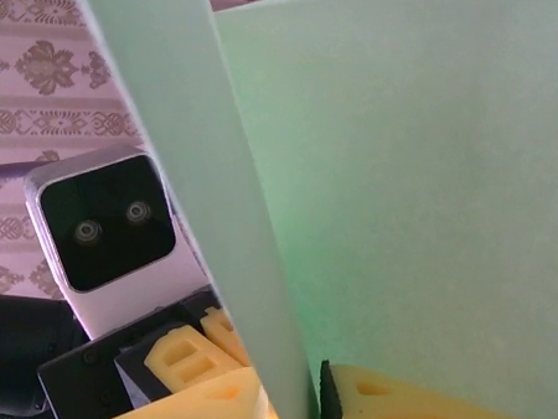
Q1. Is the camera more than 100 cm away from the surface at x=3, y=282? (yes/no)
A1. no

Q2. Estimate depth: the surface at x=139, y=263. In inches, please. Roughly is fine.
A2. roughly 7 in

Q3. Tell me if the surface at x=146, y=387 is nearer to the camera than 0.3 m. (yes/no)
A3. yes

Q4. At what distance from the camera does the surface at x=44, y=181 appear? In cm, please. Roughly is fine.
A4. roughly 16 cm

